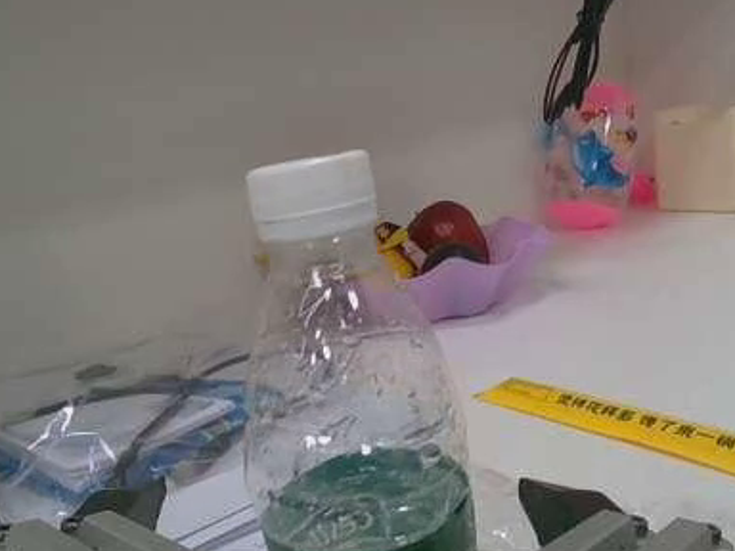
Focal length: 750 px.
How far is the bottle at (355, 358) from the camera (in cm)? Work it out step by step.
Real size: about 5.0 cm
Endpoints: (249, 370), (439, 350)
Apparent size = sqrt((439 - 249)^2 + (370 - 350)^2) = 191 px
Distance = focal length * real size / apparent size = 750 * 5.0 / 191 = 19.6 cm
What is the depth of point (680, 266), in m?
0.700
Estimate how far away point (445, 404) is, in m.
0.192
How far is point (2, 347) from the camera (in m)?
0.593
